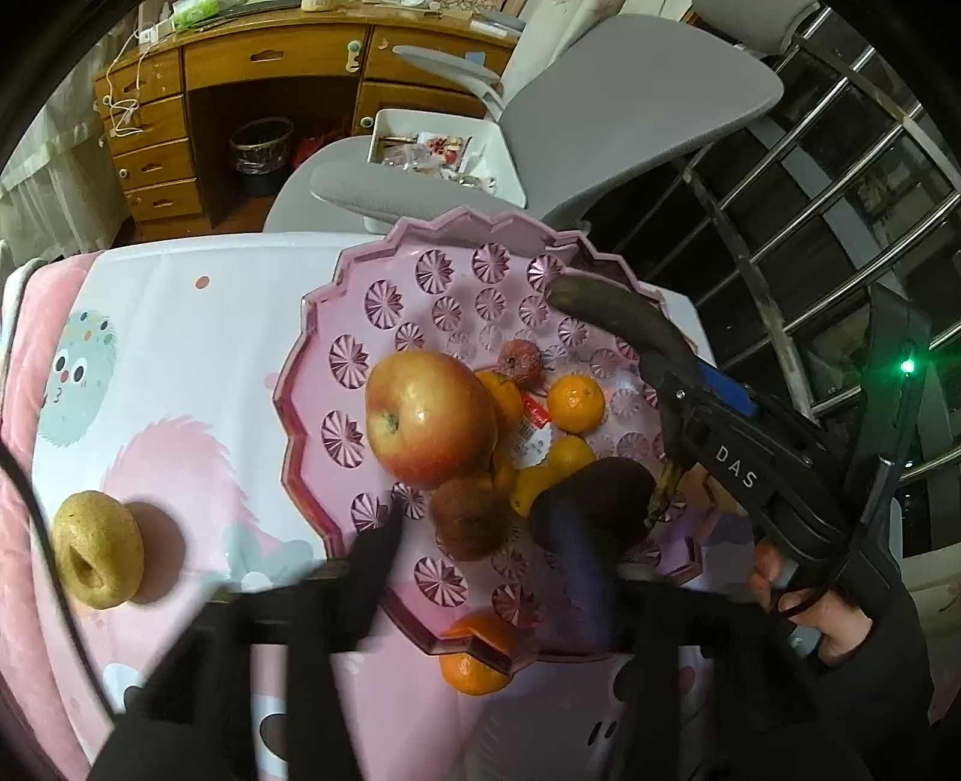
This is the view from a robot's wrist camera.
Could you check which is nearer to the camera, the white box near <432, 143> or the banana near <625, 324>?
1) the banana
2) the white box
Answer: 1)
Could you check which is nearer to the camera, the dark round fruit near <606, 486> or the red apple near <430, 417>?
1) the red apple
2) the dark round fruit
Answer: 1)
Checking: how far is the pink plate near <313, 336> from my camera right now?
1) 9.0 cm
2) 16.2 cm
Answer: 2)
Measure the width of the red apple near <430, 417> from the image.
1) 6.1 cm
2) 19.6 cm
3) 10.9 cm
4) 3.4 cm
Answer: 1)
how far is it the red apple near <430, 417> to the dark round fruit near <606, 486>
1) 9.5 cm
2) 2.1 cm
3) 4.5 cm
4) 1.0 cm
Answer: 1)
